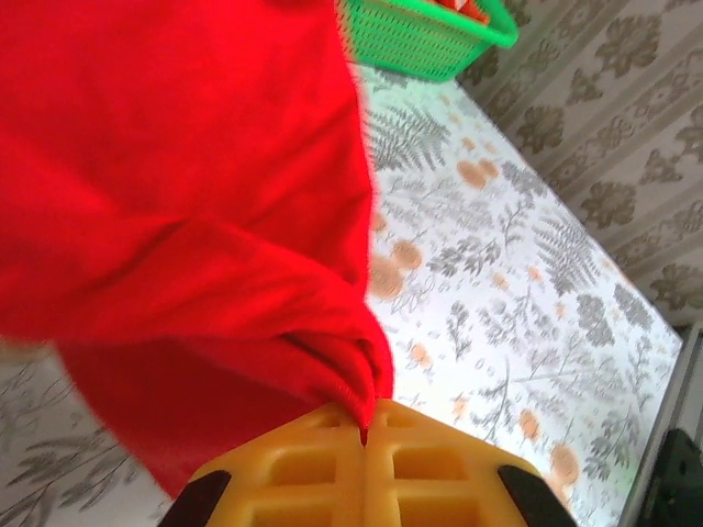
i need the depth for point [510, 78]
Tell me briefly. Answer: Estimated at 607 millimeters.
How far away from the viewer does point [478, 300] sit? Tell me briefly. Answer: It's 376 millimeters away.
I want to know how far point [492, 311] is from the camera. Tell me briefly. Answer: Somewhere near 378 millimeters.
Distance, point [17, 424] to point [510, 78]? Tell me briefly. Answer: About 653 millimeters apart.
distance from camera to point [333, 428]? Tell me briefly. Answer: 78 millimeters or so.
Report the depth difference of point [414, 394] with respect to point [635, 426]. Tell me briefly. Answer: That's about -95 millimeters.
